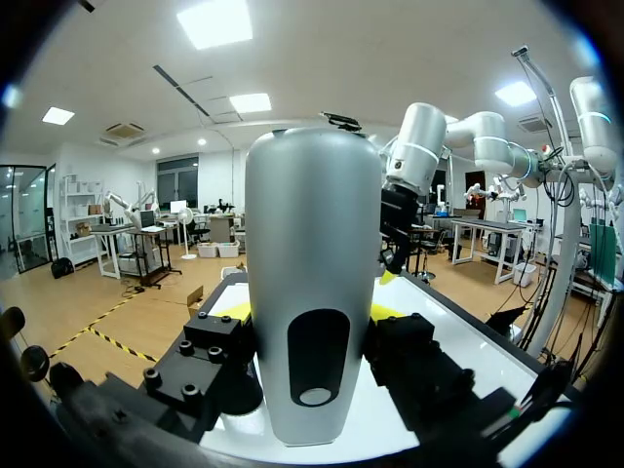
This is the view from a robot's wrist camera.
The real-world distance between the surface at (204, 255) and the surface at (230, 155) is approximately 9.6 ft.
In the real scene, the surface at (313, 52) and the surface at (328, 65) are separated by 1.1 ft, point to point.
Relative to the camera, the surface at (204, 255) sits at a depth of 11.6 ft.
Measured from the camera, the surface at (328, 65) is 6.2 ft away.
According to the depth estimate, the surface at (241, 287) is 2.0 ft from the camera.
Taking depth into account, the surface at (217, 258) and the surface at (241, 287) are 10.8 ft apart.
